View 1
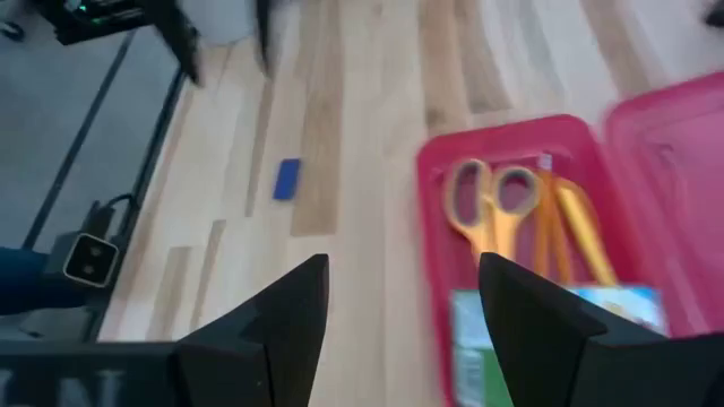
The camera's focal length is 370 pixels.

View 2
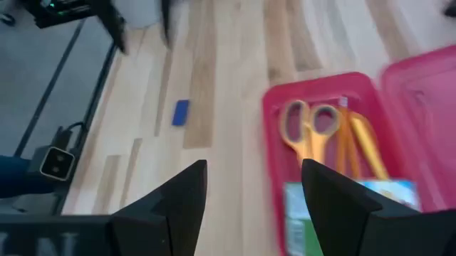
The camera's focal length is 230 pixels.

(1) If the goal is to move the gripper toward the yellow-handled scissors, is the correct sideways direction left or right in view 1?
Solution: right
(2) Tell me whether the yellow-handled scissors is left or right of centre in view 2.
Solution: right
